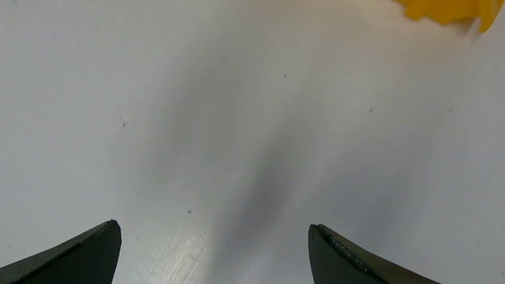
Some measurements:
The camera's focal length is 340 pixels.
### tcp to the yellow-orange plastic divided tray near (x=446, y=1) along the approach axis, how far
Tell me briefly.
The yellow-orange plastic divided tray: 21.5 centimeters.

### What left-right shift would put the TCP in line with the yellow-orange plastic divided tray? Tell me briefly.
My estimate is 18.3 centimeters to the right.

